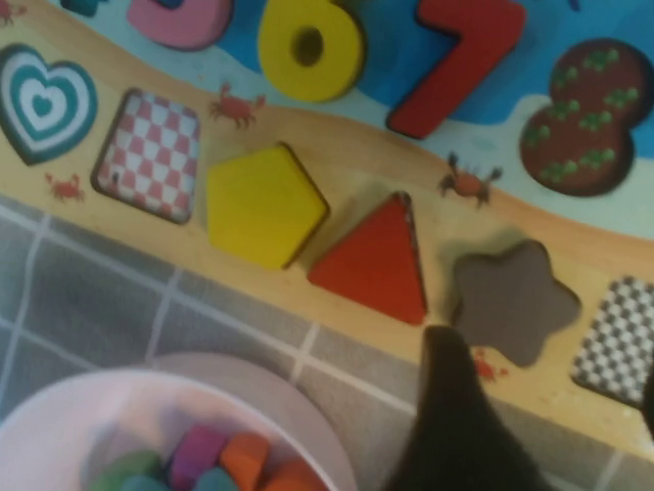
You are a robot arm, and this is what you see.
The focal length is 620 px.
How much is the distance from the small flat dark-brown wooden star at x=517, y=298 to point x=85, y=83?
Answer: 0.149 metres
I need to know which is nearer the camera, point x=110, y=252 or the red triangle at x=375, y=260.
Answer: The red triangle at x=375, y=260
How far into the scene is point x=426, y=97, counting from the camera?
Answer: 0.172 metres
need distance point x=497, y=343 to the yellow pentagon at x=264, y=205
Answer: 0.079 metres
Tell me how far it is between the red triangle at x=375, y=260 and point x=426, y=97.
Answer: 0.048 metres
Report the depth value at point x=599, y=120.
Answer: 0.170 metres
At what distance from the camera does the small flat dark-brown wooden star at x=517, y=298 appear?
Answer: 0.175 metres
